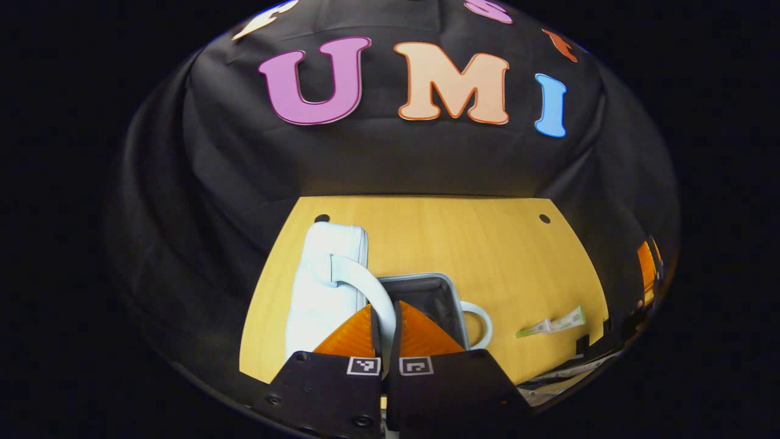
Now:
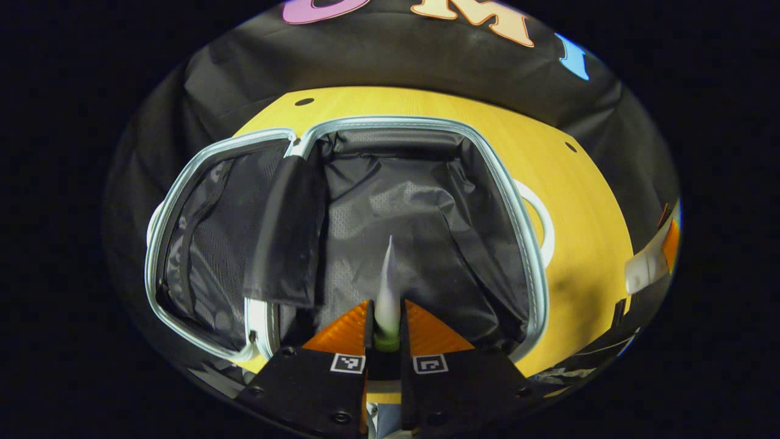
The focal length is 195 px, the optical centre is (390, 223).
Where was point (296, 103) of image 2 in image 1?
[316, 219]
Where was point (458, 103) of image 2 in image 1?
[445, 207]
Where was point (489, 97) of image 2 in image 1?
[470, 190]
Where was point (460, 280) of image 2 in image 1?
hidden
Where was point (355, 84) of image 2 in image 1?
[360, 193]
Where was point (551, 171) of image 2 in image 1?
[519, 255]
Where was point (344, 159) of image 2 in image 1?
hidden
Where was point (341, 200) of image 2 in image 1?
hidden
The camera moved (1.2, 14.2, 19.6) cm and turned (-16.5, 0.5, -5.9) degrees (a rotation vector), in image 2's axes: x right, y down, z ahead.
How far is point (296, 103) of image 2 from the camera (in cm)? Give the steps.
In image 1: (316, 219)
Lens distortion: too large to triangulate
Estimated depth ~ 38.2 cm
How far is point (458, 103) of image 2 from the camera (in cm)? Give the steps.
In image 1: (445, 207)
Lens distortion: too large to triangulate
Estimated depth ~ 41.5 cm
